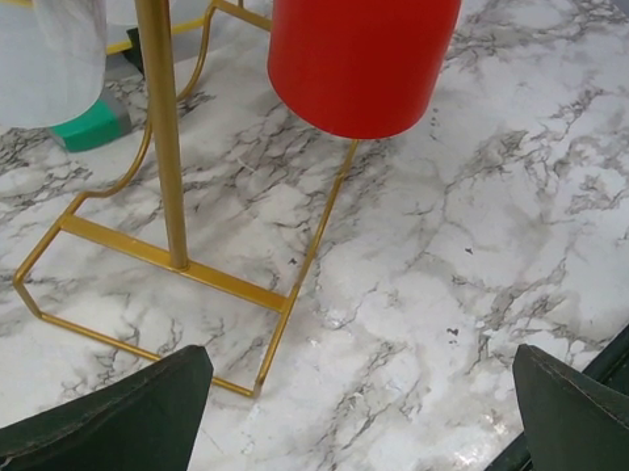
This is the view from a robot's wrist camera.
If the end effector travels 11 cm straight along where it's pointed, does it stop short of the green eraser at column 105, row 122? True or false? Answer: True.
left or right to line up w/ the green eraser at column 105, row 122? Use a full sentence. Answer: From the hand's current position, the green eraser at column 105, row 122 is to the left.
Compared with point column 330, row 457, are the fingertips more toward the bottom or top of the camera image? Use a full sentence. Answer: The fingertips are nearer the top of the camera image than point column 330, row 457.
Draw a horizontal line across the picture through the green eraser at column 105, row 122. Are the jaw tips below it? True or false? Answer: True.
